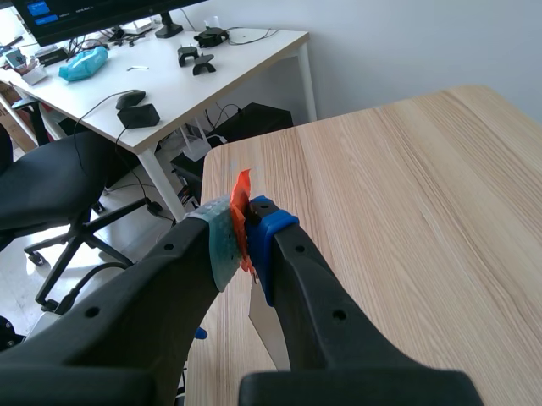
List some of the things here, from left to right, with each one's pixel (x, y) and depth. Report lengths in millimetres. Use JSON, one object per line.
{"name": "black office chair", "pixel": [48, 187], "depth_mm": 1194}
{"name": "black box", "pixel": [60, 54], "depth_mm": 1515}
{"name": "blue plastic pouch", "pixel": [86, 63], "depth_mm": 1253}
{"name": "black computer mouse", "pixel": [131, 99], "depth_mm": 952}
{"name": "black box", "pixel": [144, 116], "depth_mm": 827}
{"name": "white desk", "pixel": [151, 66], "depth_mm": 1195}
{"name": "black plastic bracket", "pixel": [184, 52], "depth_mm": 1114}
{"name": "black plastic bracket", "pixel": [201, 63], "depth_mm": 1019}

